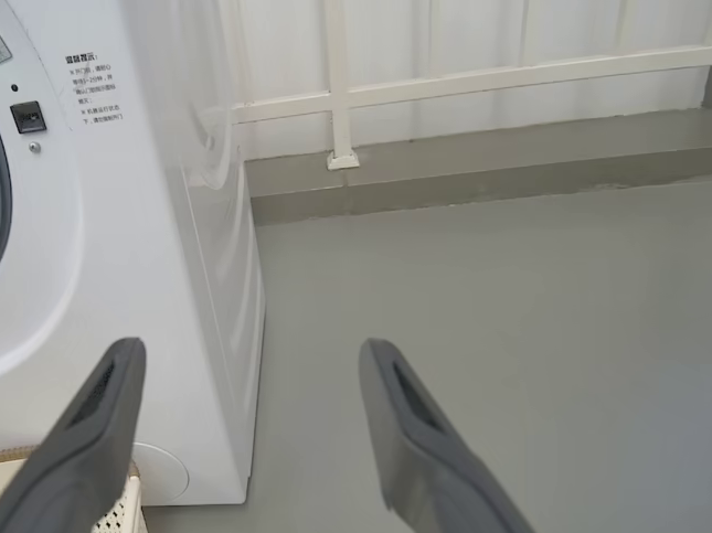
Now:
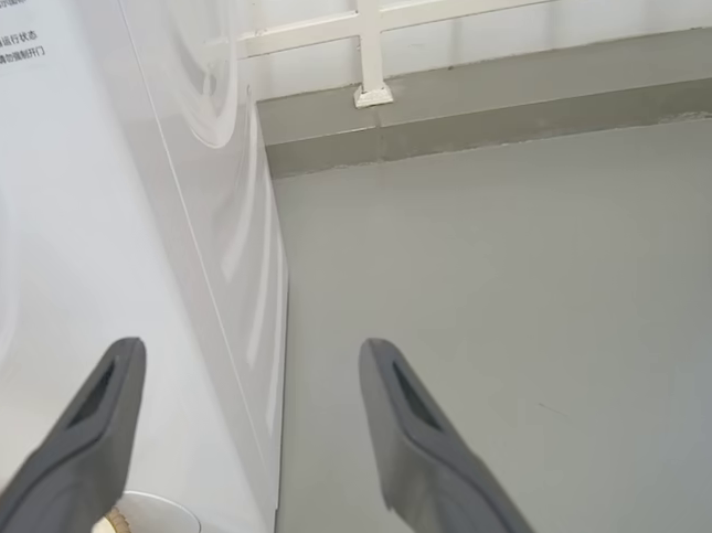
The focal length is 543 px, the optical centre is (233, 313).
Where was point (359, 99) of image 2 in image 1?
[331, 163]
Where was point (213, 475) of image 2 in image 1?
[202, 429]
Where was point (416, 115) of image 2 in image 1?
[379, 177]
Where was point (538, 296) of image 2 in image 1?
[469, 324]
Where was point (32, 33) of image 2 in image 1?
[117, 106]
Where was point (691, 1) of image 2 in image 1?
[611, 94]
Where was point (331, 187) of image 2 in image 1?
[306, 234]
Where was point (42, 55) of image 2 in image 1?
[120, 119]
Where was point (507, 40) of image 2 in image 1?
[458, 119]
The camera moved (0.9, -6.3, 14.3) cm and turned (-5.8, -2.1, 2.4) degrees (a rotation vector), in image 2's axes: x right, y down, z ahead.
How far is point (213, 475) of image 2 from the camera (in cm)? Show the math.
Match in image 1: (202, 429)
Lens distortion: small
Corrected for the turn = (202, 429) rotated by (5.8, 2.1, -2.4) degrees = (226, 373)
Parallax in y = 373 − 475 = -102 px
Pixels from centre = 373 − 313 = 60 px
Depth = (focal length × move down − pixels from centre × move ahead) ÷ parallax = (543 × (-6.3) − 60 × 14.3) ÷ (-102) = (-3420.9 − 858) ÷ (-102) = -4278.9 ÷ (-102) = 41.9 cm
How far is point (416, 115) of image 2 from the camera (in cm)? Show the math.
Match in image 1: (379, 177)
Lens distortion: small
Corrected for the turn = (379, 177) rotated by (5.8, 2.1, -2.4) degrees = (398, 108)
Parallax in x = 398 − 416 = -18 px
Pixels from centre = 398 − 233 = 165 px
Depth = (focal length × move right − pixels from centre × move ahead) ÷ parallax = (543 × 0.9 − 165 × 14.3) ÷ (-18) = (488.7 − 2359.5) ÷ (-18) = -1870.8 ÷ (-18) = 103.9 cm
